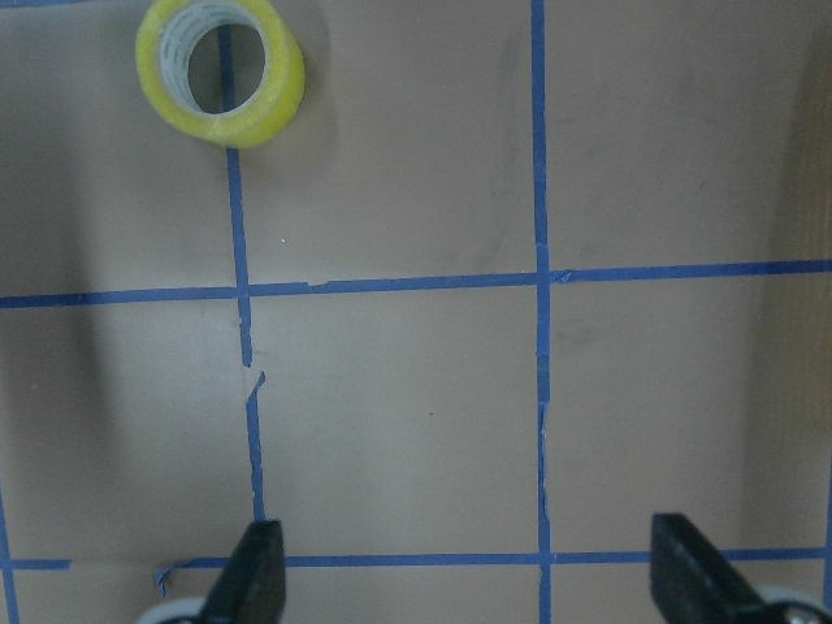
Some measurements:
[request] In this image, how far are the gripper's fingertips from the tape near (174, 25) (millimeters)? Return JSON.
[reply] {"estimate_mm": 421}
